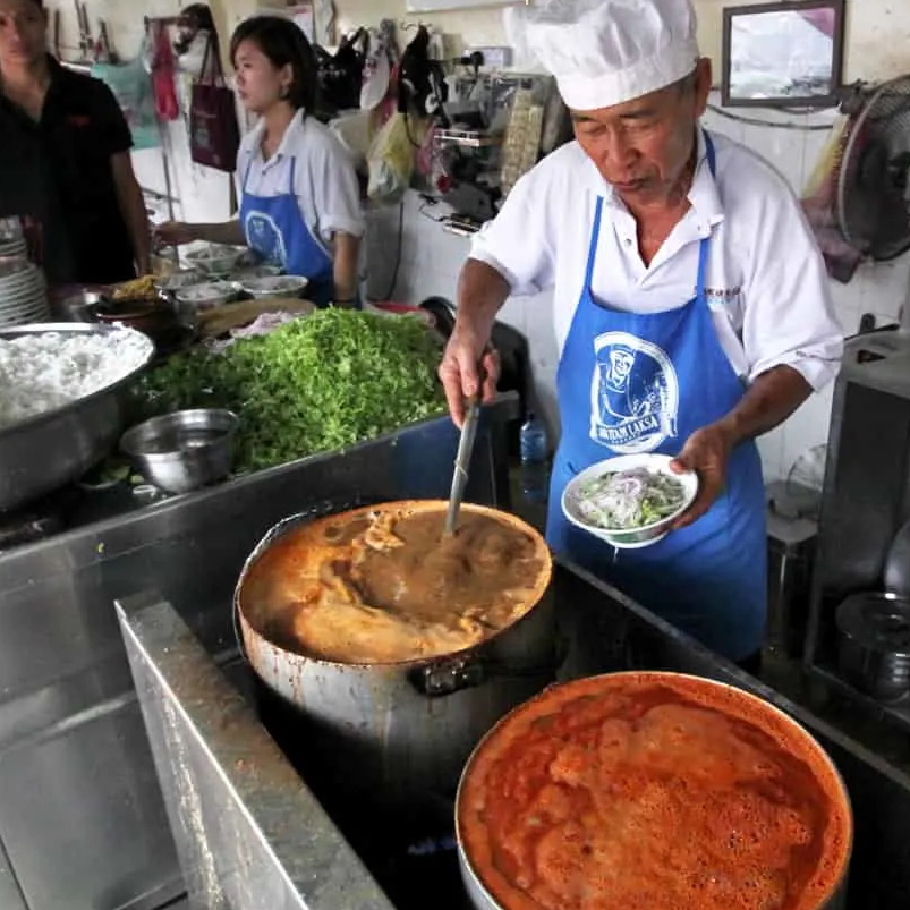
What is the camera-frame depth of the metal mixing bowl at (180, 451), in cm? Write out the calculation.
Edges: (122, 447), (239, 447)
Physical span across the view ≈ 24.0 cm
Span in the image = 239 - 122 = 117 px
Focal length ≈ 980 px
Distance = focal length · physical span / span in the image = 980 · 24.0 / 117 = 201.0 cm
